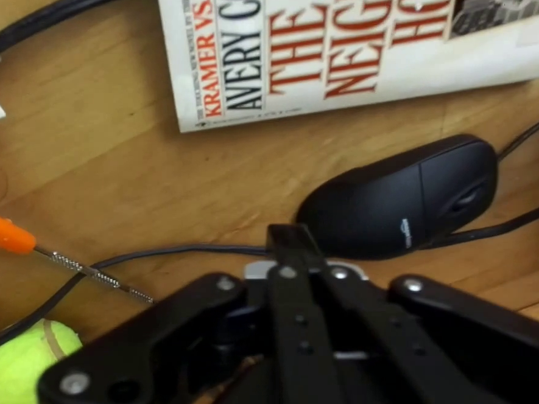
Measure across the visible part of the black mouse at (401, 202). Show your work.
Actual size ≈ 5.1 cm
Edges: (387, 158), (417, 250)
Apparent size = √((417 − 387)² + (250 − 158)²) = 97 px
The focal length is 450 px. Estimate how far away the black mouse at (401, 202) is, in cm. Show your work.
Depth = focal length × actual size ÷ apparent size = 450 × 5.1 ÷ 97 = 23.7 cm
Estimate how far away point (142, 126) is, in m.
0.212
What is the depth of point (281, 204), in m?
0.250
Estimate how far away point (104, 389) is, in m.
0.085
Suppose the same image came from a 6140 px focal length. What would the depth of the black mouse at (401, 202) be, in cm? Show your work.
Depth = focal length × actual size ÷ apparent size = 6140 × 5.1 ÷ 97 = 322.8 cm
